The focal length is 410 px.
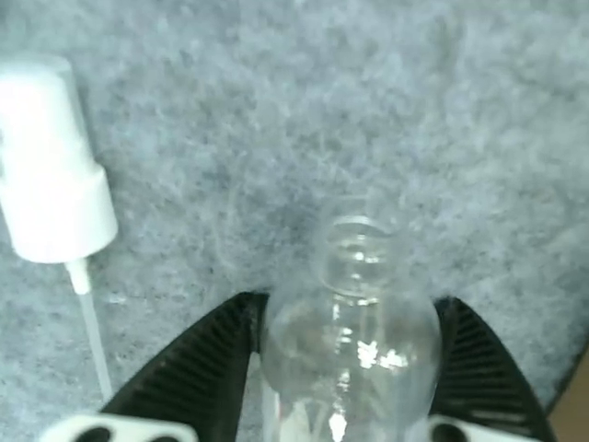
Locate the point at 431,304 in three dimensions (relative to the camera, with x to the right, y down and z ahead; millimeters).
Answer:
(34, 22, 112)

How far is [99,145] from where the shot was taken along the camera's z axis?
101 mm

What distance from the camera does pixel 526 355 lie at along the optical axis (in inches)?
4.89

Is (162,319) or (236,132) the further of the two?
(162,319)

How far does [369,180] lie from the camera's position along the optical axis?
10.1 centimetres

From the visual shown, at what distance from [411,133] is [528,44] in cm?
2.8

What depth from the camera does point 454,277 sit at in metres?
0.113

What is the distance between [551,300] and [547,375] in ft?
0.097

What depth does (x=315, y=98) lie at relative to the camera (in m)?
0.092

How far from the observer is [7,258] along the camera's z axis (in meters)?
0.121

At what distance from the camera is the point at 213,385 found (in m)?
0.089

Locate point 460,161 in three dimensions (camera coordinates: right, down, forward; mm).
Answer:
(36, -14, 97)

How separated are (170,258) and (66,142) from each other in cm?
4.1

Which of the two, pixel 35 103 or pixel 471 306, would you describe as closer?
pixel 35 103

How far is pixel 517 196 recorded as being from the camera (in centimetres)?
10.0

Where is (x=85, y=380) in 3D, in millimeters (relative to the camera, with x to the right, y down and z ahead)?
(-76, 55, 144)

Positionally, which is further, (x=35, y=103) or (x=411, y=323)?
(x=411, y=323)

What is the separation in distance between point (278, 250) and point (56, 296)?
7.2 centimetres

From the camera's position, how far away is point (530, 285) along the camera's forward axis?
0.112m

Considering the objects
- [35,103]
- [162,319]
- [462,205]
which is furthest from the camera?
[162,319]

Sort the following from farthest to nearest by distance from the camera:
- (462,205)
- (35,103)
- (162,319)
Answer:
(162,319), (462,205), (35,103)

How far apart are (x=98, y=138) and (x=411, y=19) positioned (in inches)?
2.99

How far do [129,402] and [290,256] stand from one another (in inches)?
2.00
